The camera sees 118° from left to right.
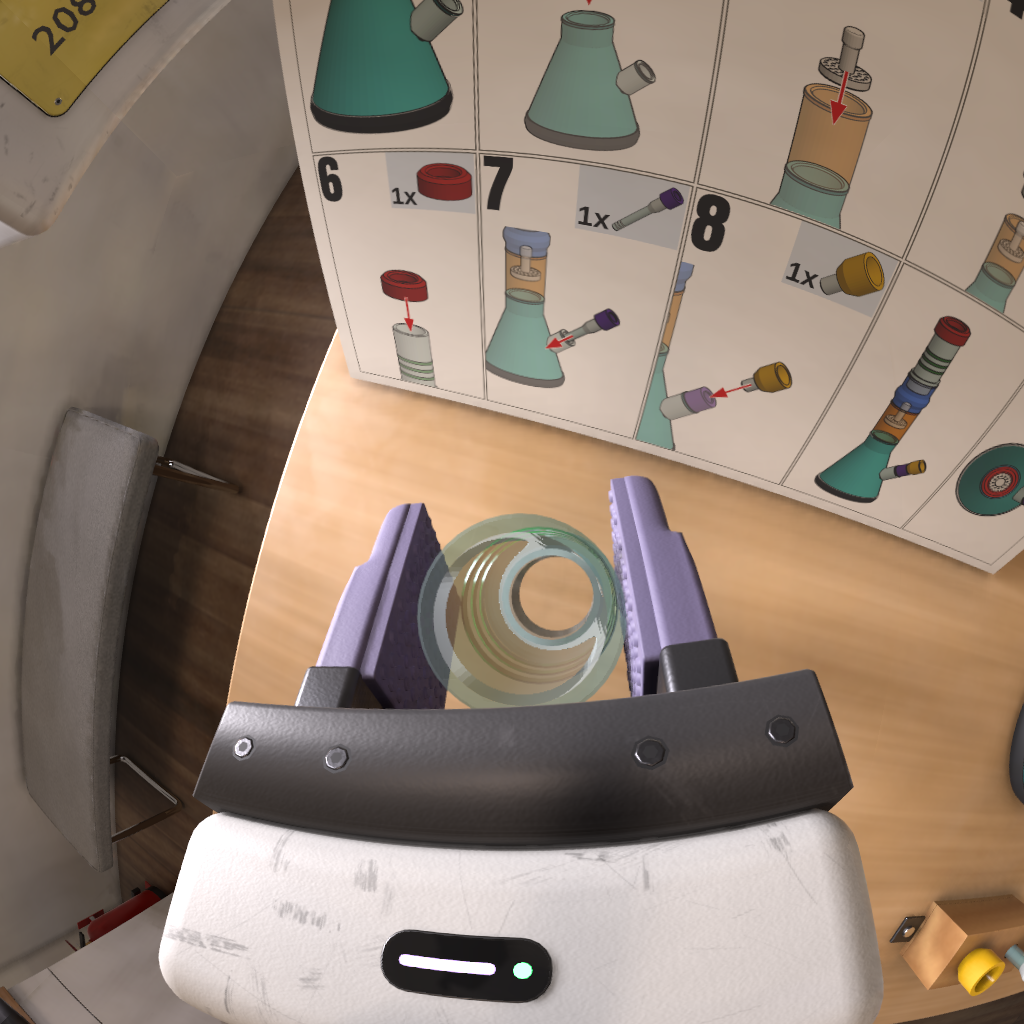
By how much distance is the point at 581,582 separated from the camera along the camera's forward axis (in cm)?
25.2

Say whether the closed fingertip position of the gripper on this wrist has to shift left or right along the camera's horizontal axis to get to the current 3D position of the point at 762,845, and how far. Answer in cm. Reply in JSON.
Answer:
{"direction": "right", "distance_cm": 2.4}

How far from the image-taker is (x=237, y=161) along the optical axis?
112.0 cm

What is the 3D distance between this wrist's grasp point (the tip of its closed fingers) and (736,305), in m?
0.127

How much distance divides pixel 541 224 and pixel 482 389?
0.100m

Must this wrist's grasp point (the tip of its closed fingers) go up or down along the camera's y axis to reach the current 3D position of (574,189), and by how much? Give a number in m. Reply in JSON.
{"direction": "up", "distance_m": 0.127}

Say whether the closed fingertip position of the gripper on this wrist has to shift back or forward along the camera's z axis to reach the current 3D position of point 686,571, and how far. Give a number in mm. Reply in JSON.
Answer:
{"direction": "back", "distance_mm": 44}

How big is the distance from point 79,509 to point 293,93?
111.8 centimetres

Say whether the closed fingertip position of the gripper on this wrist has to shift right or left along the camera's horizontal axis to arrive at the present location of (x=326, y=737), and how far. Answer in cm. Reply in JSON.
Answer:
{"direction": "left", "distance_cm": 3.2}

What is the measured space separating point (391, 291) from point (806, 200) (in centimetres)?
18.5

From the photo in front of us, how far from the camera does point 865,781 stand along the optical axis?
0.209m

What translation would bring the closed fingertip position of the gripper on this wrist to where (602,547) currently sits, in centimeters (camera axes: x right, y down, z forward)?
(4.2, 0.9, 12.1)

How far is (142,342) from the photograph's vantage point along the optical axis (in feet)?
3.571

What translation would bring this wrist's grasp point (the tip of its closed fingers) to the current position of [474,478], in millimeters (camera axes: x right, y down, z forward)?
(-24, -27, 136)

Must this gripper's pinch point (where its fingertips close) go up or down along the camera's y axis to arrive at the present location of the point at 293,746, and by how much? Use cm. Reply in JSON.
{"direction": "down", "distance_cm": 2.6}

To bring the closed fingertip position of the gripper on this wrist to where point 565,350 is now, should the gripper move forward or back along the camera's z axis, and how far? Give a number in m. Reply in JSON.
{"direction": "forward", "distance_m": 0.085}

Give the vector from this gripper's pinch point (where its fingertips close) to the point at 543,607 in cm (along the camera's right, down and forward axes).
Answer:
(1.2, 4.0, 12.3)

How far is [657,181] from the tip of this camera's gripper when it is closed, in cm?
13.2

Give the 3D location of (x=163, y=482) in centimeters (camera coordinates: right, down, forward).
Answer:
(-109.4, -9.3, 129.3)

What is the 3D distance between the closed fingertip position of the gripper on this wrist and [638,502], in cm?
3.6
